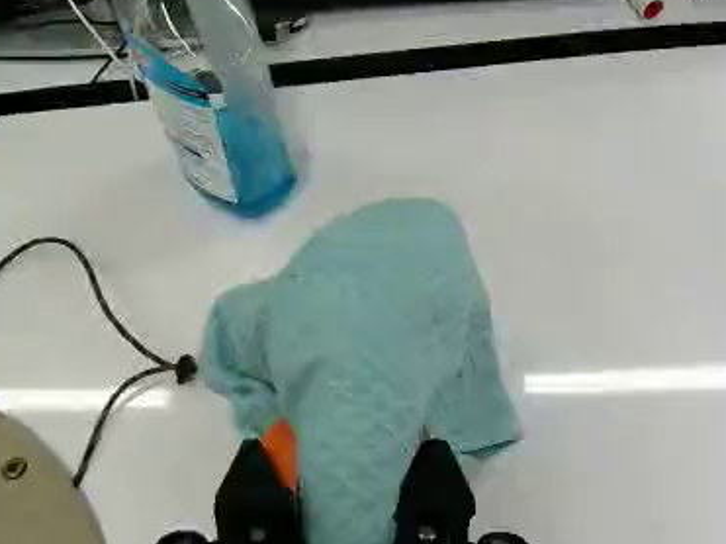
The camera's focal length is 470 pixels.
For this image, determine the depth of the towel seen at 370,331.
Roughly 0.124 meters.

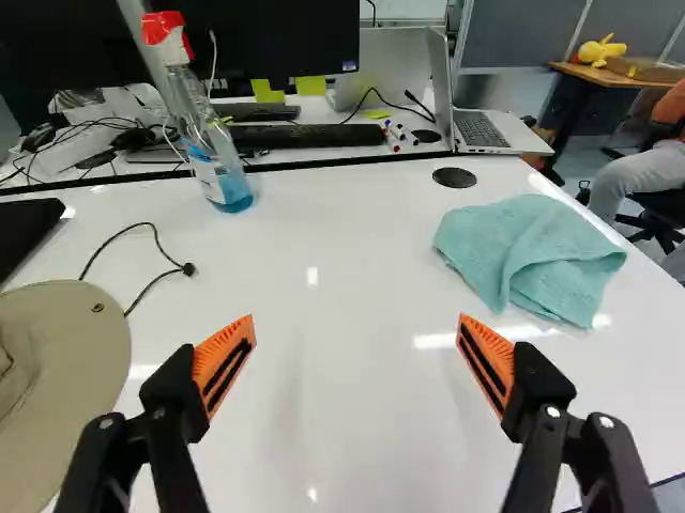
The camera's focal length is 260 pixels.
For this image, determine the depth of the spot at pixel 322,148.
Roughly 0.646 meters.

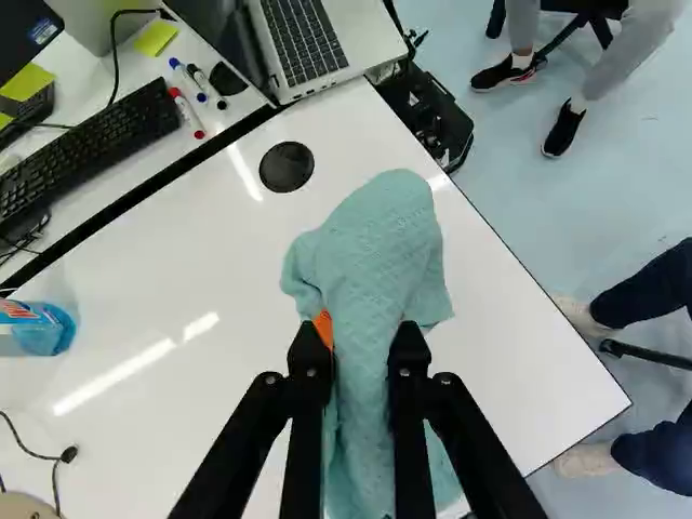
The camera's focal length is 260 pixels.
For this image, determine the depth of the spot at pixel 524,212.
Roughly 1.118 meters.

